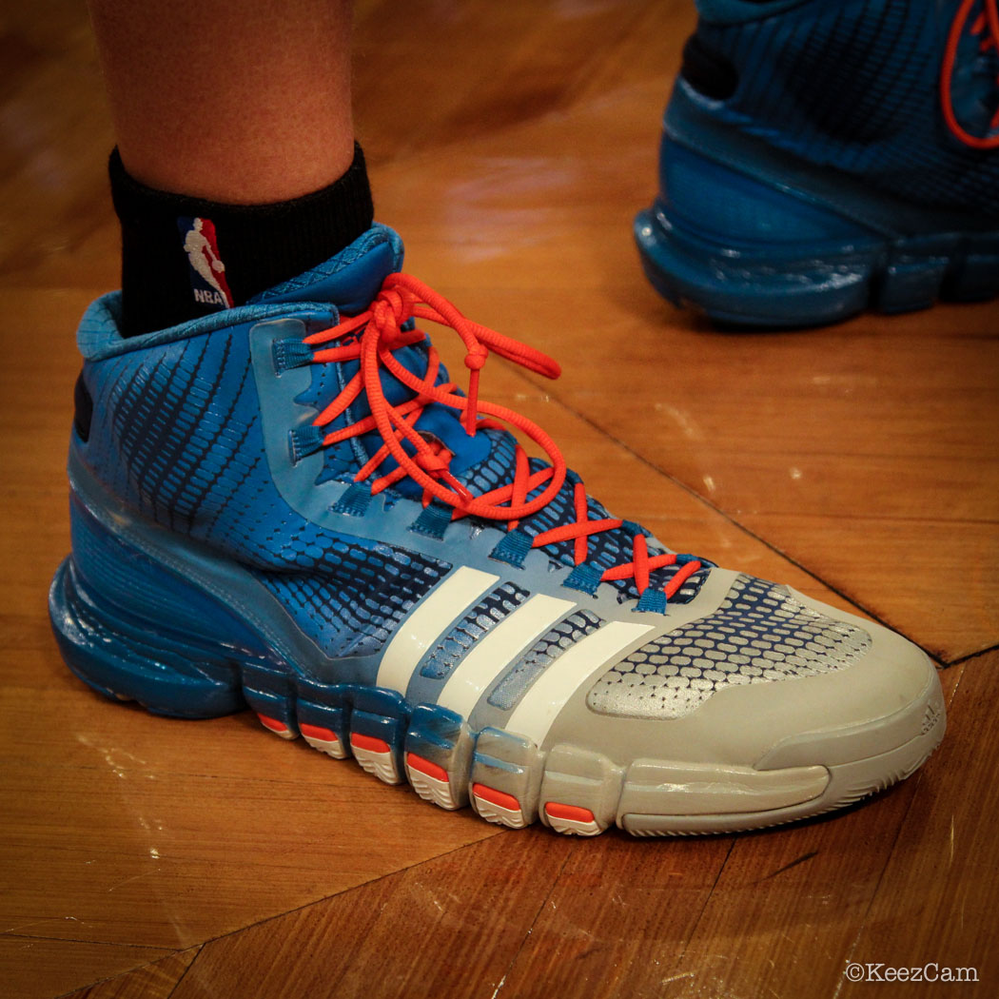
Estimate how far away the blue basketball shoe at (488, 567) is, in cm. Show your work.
Edges: (72, 404), (943, 691)
True size parallel to the image plane ≈ 29.3 cm
Apparent size = √((943 - 72)² + (691 - 404)²) = 917 px
Focal length ≈ 2790 px
Distance = focal length × true size / apparent size = 2790 × 29.3 / 917 = 89.1 cm
